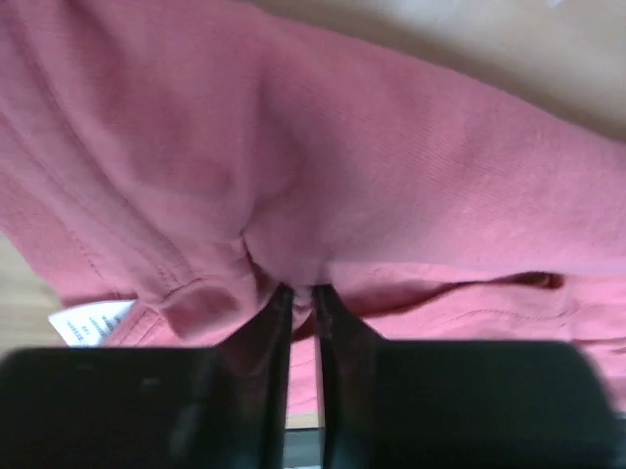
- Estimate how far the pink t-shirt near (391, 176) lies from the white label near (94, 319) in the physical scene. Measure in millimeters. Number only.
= 125
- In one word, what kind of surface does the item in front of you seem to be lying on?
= Table
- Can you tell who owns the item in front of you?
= No, I can't tell.
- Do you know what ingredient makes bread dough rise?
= Yeast, usually.
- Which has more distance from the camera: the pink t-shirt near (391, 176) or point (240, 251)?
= point (240, 251)
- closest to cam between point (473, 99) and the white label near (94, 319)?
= point (473, 99)
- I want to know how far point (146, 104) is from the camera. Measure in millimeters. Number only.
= 87
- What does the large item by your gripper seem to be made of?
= It seems to be made of soft woven or knitted fabric.
